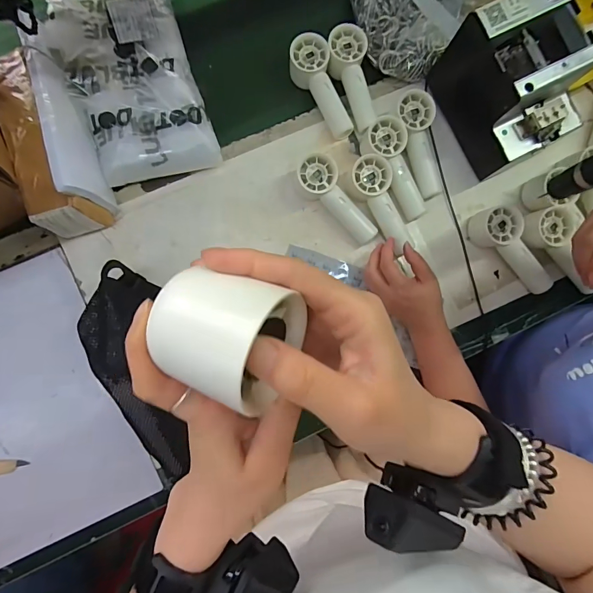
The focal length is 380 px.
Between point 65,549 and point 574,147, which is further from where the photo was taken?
point 574,147

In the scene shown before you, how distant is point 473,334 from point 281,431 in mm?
461

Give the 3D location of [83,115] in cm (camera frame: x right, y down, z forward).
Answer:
(-29.2, -24.9, 52.5)

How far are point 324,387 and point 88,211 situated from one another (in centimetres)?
47.7

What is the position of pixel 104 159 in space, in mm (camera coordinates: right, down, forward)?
(-270, -193, 540)

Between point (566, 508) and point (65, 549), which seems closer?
point (566, 508)

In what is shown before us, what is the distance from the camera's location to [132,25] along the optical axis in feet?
1.764

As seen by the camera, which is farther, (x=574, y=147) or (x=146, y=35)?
(x=574, y=147)

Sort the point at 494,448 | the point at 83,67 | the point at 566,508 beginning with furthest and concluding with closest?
the point at 83,67 → the point at 566,508 → the point at 494,448

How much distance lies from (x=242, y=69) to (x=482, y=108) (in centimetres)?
37.2

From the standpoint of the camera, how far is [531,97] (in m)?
0.492

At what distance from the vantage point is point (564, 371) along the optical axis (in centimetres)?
44.0

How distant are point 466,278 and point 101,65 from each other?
0.605 metres

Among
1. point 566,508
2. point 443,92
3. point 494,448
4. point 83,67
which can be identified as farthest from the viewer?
point 443,92

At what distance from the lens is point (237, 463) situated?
0.193m

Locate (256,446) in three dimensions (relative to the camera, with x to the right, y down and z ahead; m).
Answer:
(-0.021, 0.078, 0.198)

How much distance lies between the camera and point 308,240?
58.1 cm

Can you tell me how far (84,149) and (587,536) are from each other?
0.643 m

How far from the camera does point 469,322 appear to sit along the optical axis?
576 mm

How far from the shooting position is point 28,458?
1.759ft

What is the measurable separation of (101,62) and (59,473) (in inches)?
22.71

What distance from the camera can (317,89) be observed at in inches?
22.34

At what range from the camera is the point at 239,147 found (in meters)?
0.583
